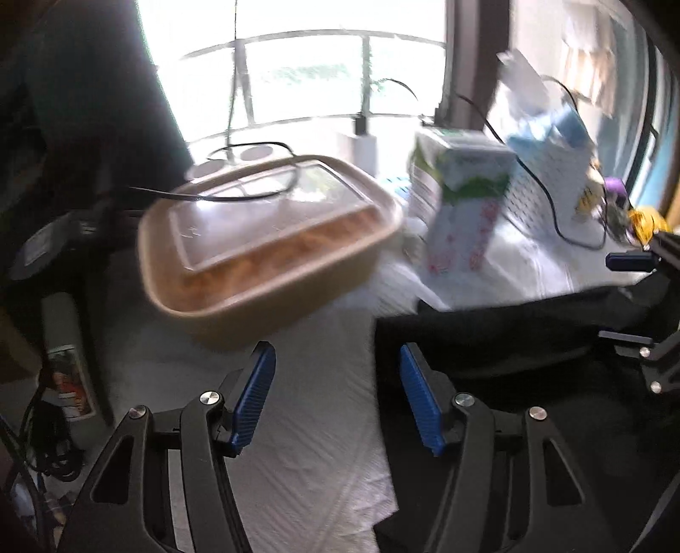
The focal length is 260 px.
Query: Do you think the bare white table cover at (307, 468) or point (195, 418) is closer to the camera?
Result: Pretty sure it's point (195, 418).
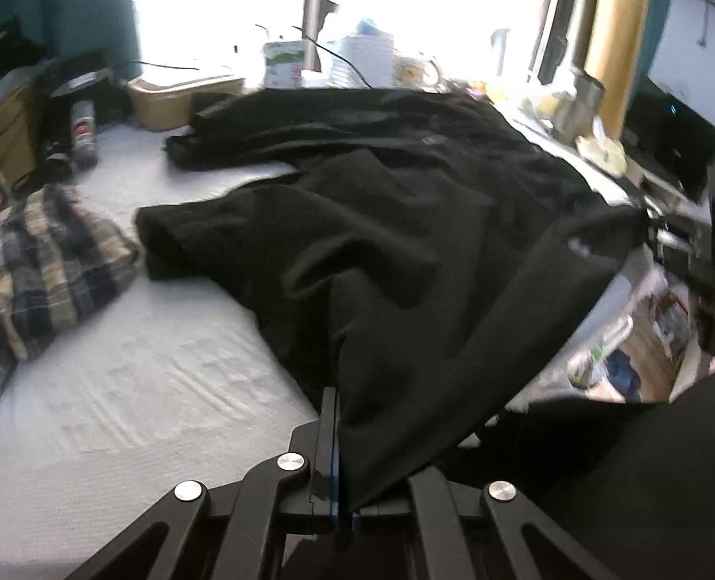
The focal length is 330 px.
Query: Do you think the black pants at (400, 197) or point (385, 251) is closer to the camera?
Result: Pretty sure it's point (385, 251).
